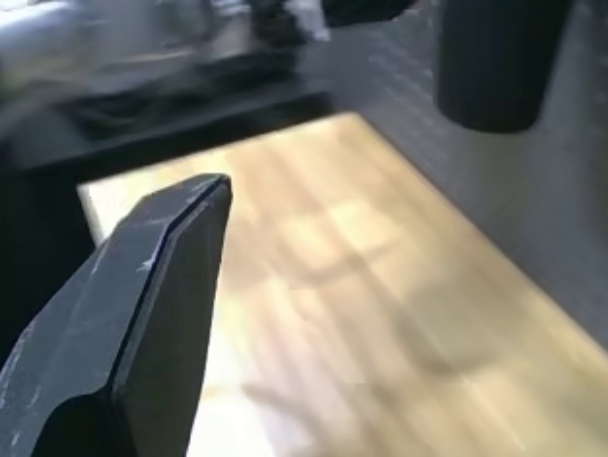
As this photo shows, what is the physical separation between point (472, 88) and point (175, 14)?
184 mm

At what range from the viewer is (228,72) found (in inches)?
45.15

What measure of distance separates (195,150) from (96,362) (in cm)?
101.8

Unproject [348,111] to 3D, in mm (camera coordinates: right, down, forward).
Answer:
(51, -132, 866)

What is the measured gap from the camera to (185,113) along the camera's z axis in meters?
1.086

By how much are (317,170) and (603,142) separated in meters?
0.348

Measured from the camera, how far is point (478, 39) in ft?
1.212

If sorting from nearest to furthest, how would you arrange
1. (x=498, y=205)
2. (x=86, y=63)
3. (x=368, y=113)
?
(x=86, y=63)
(x=498, y=205)
(x=368, y=113)

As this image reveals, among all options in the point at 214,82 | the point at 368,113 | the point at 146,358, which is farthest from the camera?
the point at 214,82

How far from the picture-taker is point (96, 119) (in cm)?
109.8

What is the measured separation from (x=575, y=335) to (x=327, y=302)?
0.617 ft

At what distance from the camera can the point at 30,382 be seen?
8.4cm

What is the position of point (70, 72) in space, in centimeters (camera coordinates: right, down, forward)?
(-13.1, -8.9, 44.8)

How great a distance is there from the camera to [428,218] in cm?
68.1

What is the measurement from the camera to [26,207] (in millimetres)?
1004

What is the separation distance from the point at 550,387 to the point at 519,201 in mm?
144

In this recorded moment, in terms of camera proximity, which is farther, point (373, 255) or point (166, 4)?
point (373, 255)

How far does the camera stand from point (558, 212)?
1.751 feet

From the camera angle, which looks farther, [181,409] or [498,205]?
[498,205]

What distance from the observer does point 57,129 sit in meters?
1.087

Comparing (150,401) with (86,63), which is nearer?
(150,401)

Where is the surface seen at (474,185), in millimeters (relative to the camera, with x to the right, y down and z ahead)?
(144, -36, 637)

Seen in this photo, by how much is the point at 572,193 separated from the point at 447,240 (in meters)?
0.158
